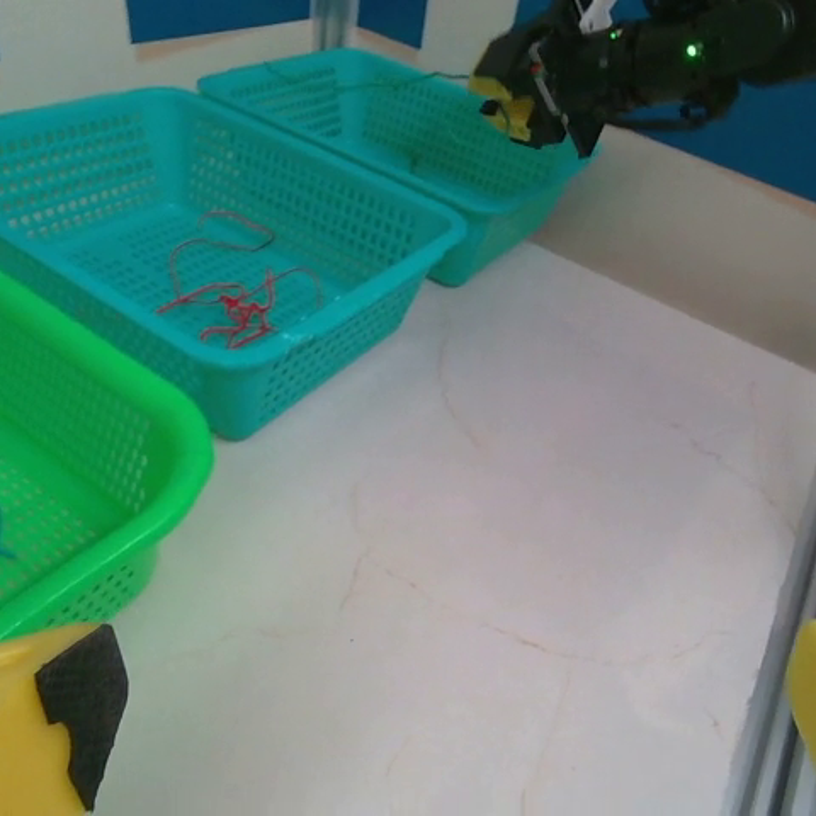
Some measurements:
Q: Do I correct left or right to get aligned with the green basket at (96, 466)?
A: Left
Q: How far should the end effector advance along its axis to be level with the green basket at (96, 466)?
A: 25.6cm
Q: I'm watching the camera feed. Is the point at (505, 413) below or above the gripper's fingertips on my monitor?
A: Above
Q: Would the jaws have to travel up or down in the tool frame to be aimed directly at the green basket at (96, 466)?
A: Down
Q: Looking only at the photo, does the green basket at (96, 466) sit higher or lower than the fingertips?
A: Higher
